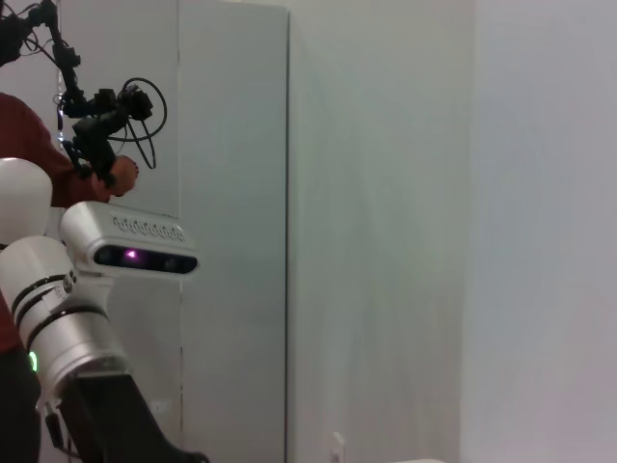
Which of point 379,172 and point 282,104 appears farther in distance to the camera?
point 282,104

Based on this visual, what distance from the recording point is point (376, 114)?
146.3 centimetres

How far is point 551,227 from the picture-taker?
63.9 cm

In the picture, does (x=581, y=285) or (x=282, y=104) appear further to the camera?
(x=282, y=104)

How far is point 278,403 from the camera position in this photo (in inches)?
89.12

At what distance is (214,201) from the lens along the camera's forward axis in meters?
2.135

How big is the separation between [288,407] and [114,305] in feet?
2.451

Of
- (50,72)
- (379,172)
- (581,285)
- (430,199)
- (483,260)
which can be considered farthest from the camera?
(50,72)

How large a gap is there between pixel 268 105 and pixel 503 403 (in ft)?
5.325

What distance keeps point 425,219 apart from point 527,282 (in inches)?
22.32

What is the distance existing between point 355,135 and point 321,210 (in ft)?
1.104

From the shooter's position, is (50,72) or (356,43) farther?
(50,72)

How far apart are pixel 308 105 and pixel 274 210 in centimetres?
43.2

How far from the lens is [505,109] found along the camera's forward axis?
2.369 ft

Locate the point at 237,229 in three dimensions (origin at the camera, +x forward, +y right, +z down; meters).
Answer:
(2.163, -0.288, -0.016)

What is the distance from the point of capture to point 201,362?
2181 millimetres

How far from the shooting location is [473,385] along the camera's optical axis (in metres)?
0.783

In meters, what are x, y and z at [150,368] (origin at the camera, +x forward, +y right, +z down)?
(2.146, -0.600, 0.496)

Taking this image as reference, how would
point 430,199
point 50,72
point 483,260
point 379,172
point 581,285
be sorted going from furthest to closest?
point 50,72, point 379,172, point 430,199, point 483,260, point 581,285

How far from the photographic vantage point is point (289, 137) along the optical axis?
7.047ft

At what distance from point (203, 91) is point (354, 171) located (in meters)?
0.771

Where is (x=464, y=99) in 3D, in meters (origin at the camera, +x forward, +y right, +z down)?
(1.107, 0.281, -0.252)

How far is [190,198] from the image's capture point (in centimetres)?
211.8
